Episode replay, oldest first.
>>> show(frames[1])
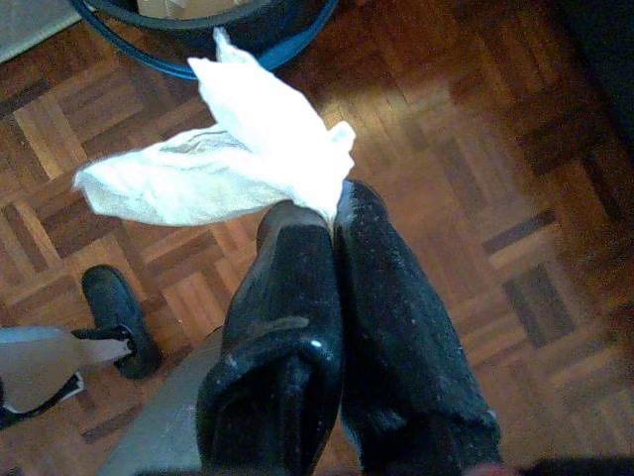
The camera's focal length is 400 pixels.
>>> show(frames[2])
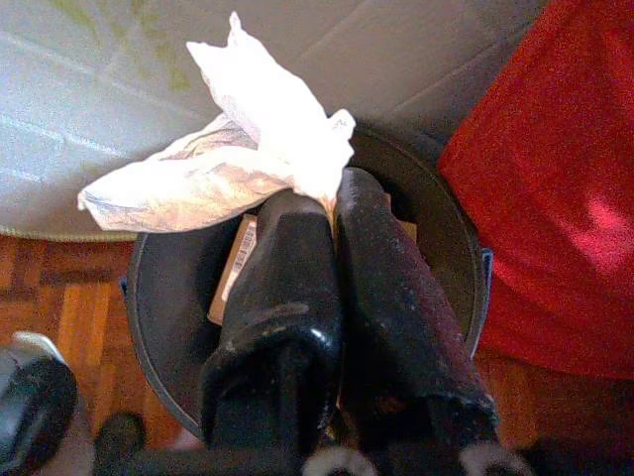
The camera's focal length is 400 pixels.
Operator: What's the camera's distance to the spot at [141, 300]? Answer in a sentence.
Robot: The distance from the camera to the spot at [141, 300] is 14 in.
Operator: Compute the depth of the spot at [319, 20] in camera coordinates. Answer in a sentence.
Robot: The distance between the camera and the spot at [319, 20] comes out to 11 in.
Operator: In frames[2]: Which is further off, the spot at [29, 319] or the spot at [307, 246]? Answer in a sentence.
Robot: Between the spot at [29, 319] and the spot at [307, 246], the greater distance from the camera belongs to the spot at [29, 319].
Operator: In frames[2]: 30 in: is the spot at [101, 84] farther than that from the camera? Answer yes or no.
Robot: No.
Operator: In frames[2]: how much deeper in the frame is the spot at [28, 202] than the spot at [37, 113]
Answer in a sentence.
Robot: The offset in depth of the spot at [28, 202] relative to the spot at [37, 113] is 7 in.
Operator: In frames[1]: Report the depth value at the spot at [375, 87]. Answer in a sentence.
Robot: In camera coordinates, the spot at [375, 87] has a depth of 25 in.
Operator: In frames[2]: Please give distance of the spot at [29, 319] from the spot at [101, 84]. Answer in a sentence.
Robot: The spot at [101, 84] lies at a distance from the spot at [29, 319] of about 20 in.
